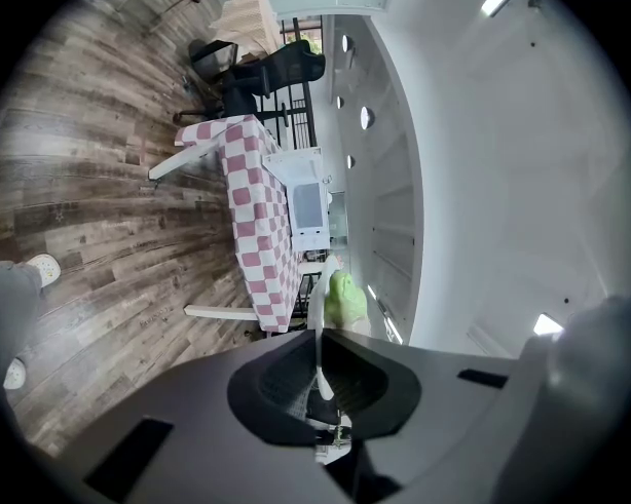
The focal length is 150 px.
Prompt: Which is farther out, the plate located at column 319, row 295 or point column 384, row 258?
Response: Looks like point column 384, row 258.

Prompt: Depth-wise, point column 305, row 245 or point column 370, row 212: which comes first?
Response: Point column 305, row 245, by the look of it.

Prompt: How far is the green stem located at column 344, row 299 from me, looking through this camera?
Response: About 10.7 centimeters from the camera.

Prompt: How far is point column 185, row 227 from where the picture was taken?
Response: It's roughly 92.2 centimeters from the lens.

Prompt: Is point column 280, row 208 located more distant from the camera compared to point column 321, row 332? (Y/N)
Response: Y

